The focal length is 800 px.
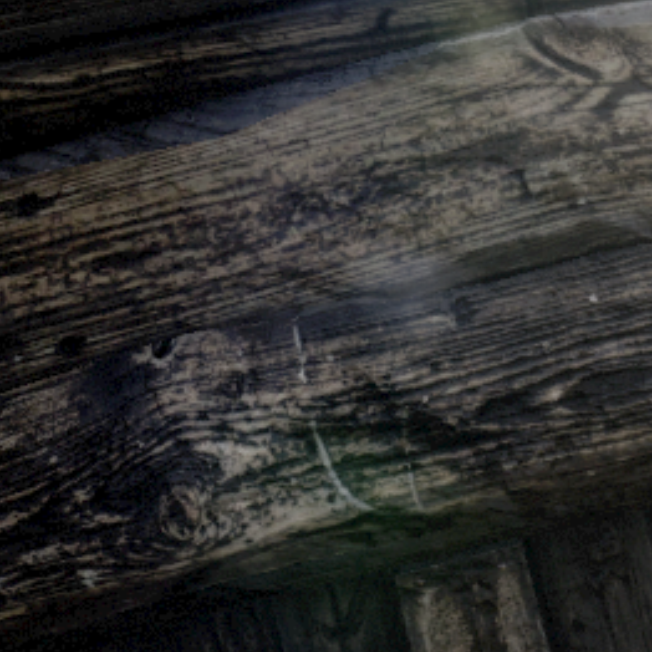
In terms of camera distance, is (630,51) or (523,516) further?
(523,516)

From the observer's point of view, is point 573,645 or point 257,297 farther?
point 573,645

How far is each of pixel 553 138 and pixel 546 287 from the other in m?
0.26

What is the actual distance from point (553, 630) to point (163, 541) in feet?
2.37

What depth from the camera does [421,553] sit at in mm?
1485

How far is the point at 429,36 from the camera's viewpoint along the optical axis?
1361 mm

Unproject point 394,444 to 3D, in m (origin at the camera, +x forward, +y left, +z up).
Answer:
(1.35, -0.12, -0.18)

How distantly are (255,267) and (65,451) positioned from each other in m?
0.42

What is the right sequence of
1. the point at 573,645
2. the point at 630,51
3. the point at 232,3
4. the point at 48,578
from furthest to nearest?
the point at 573,645 > the point at 48,578 > the point at 232,3 > the point at 630,51

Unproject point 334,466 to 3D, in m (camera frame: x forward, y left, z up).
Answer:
(1.37, -0.02, -0.21)

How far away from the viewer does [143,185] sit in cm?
141

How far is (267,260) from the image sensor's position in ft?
4.60

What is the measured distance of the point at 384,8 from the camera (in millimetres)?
1347

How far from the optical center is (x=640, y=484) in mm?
1357

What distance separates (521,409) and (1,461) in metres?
0.86

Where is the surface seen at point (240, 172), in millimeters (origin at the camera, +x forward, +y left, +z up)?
(1376, 144, 265)

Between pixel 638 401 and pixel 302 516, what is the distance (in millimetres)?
569

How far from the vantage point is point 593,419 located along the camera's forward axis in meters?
1.31

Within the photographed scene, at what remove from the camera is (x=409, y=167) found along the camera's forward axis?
134 cm

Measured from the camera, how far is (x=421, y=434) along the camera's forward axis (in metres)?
1.34

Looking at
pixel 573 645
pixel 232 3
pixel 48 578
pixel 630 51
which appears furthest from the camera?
pixel 573 645

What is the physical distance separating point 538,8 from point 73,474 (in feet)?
3.63

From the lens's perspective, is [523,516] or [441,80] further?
[523,516]
